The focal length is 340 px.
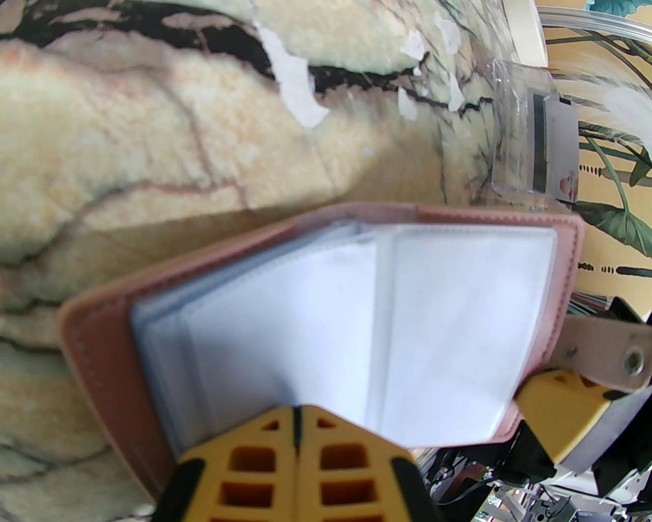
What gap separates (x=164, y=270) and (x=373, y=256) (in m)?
0.055

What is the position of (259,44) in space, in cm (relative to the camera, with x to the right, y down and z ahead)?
(-0.8, -4.9, 6.9)

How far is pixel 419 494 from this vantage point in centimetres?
4.6

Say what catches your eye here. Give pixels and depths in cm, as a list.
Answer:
- card holder [357, 316]: 9.4 cm
- credit cards [557, 149]: 19.9 cm

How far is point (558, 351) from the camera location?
96 millimetres

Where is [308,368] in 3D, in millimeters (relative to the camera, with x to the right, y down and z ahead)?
(4, 31, 87)

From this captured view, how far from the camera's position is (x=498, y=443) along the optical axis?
309 millimetres

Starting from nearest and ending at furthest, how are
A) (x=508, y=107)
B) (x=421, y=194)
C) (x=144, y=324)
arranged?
(x=144, y=324)
(x=421, y=194)
(x=508, y=107)

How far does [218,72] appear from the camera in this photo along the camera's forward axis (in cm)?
6.4

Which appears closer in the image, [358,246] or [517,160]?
[358,246]

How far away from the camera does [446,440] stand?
0.111 meters

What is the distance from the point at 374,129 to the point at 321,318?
2.46 inches

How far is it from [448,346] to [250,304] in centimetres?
6.5

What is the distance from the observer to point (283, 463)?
0.060 meters

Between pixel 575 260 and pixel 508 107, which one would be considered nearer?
pixel 575 260

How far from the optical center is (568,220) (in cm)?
7.5

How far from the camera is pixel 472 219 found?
86mm

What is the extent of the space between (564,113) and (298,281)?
0.280 m
